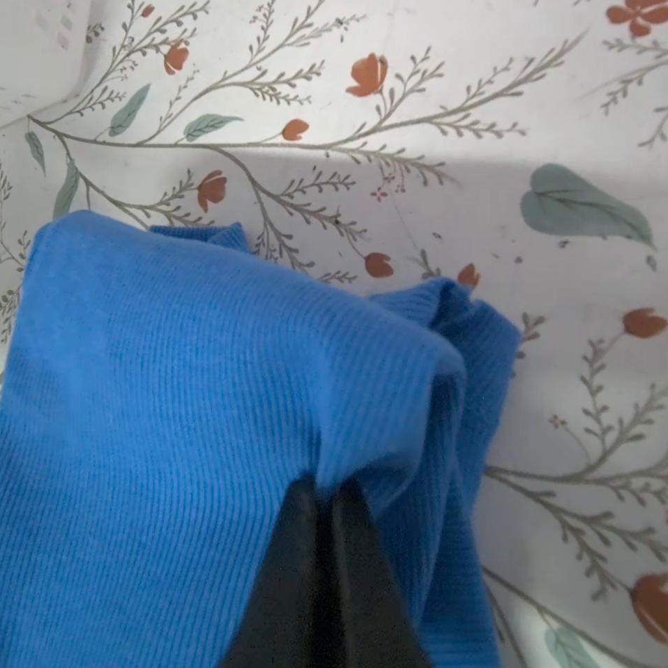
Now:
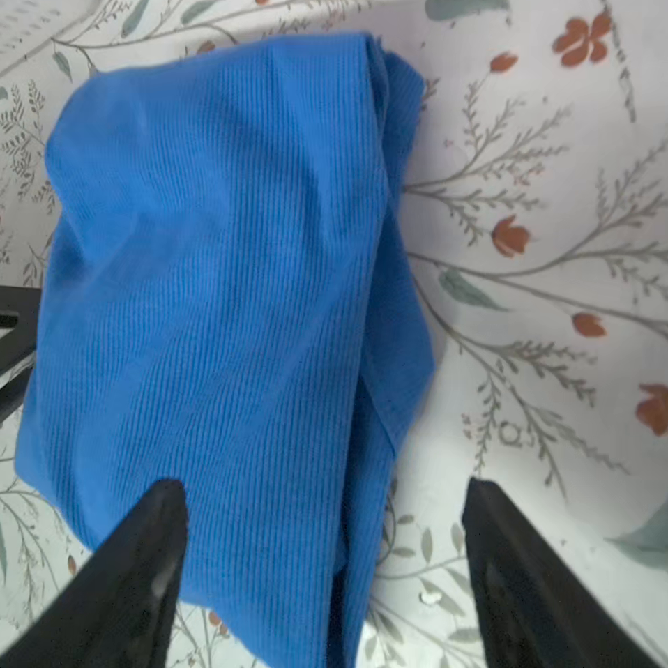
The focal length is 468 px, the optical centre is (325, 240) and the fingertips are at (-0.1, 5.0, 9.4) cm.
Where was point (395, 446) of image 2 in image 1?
out of view
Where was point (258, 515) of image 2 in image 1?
out of view
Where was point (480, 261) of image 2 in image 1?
[613, 632]
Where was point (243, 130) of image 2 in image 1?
[249, 426]
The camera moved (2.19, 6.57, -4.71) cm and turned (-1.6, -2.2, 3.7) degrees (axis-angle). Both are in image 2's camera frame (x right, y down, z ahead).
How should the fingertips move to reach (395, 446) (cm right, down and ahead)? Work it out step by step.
Match in image 1: out of view, so can't triangulate
Depth ≈ 14.0 cm
Right of the camera ≈ 2.1 cm
Down from the camera ≈ 5.8 cm
Offset = (right, down, depth) - fingertips = (2.1, 5.8, 14.0) - (-0.1, 5.0, 9.4) = (2.2, 0.8, 4.6) cm
Would the fingertips close on that exact spot? no
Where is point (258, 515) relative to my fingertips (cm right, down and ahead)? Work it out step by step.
Match in image 1: out of view, so can't triangulate
Depth ≈ 12.8 cm
Right of the camera ≈ -1.8 cm
Down from the camera ≈ 7.1 cm
Offset = (right, down, depth) - fingertips = (-1.8, 7.1, 12.8) - (-0.1, 5.0, 9.4) = (-1.7, 2.1, 3.4) cm
Would the fingertips close on that exact spot? no
